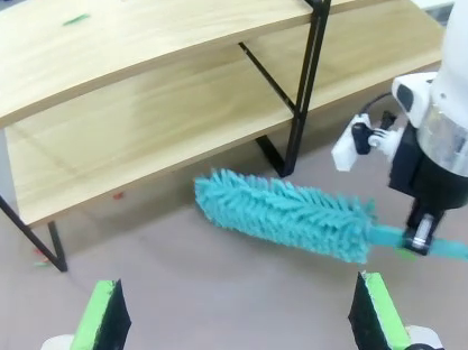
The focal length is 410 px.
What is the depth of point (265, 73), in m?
0.62
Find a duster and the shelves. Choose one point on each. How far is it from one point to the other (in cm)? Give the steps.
Duster: pixel (282, 217), depth ≈ 53.4 cm
Shelves: pixel (154, 28), depth ≈ 40.2 cm
Offset across the image ≈ 25.5 cm
Depth offset = 53.4 − 40.2 = 13.2 cm
Total distance = √(offset across the image² + depth offset²) = √(25.5² + 13.2²) = 28.7 cm
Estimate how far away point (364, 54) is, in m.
0.64
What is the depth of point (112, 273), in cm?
61.5
